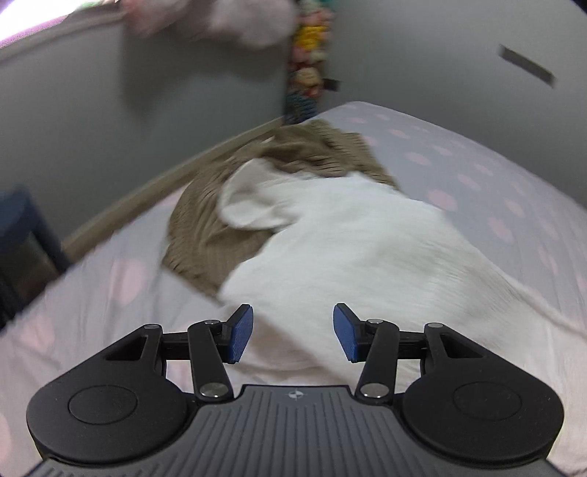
> Find the depth of the surface at <172, 166>.
129 cm
> Depth to the surface at <444, 370>, please.
6 cm
> For this image, determine the depth of the surface at <318, 179>.
36 cm
> Could you estimate how far the surface at <325, 186> is from the camera?
34 cm
> How far is the surface at <178, 112> from the surface at <318, 179>?
113 cm
> What's the camera's distance to the surface at <325, 241>?
28 cm
> Can you tell me which is farther away, the surface at <319, 296> or the surface at <178, 112>?
The surface at <178, 112>
